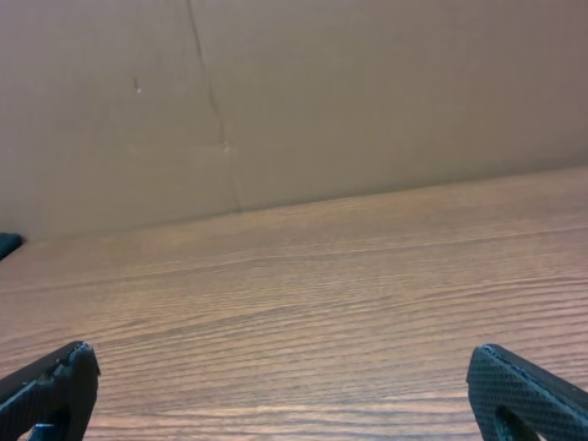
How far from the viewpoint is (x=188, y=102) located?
22.05 inches

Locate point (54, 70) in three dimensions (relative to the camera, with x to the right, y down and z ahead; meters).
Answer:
(-0.333, -0.209, 0.538)

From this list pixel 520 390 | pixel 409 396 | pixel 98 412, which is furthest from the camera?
pixel 98 412

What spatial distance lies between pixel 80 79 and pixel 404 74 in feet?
1.475

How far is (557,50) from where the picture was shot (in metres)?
0.528

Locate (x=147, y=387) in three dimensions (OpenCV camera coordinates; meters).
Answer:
(-0.128, 0.146, 0.342)

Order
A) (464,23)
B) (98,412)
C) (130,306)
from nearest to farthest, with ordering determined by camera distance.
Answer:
1. (98,412)
2. (130,306)
3. (464,23)

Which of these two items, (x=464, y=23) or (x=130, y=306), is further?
(x=464, y=23)

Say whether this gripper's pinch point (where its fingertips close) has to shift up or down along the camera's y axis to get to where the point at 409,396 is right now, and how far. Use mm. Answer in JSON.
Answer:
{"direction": "down", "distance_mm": 95}

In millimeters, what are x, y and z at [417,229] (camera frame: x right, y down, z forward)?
(155, 12, 507)

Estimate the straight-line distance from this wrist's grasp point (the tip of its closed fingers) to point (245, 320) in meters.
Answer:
0.318

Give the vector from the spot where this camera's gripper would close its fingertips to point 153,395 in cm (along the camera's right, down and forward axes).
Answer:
(-11.6, 11.4, 23.9)

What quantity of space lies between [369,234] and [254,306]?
18.3 cm

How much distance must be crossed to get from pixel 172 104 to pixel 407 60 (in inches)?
13.02

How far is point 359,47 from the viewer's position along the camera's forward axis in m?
0.524

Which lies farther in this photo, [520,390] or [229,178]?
[229,178]

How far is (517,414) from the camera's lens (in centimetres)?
7.8

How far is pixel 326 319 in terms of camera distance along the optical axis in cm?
38.4

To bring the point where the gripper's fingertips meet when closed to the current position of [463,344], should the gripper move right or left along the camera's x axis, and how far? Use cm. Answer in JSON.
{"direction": "right", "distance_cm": 14.2}

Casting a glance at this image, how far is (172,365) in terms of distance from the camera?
0.362 meters

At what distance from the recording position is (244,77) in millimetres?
543

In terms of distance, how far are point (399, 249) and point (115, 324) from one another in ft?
1.096

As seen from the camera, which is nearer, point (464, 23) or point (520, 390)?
point (520, 390)

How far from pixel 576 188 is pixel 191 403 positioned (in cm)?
54.0

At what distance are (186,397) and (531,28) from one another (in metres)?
0.588

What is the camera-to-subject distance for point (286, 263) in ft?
1.597

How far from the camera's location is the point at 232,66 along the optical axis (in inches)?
21.09
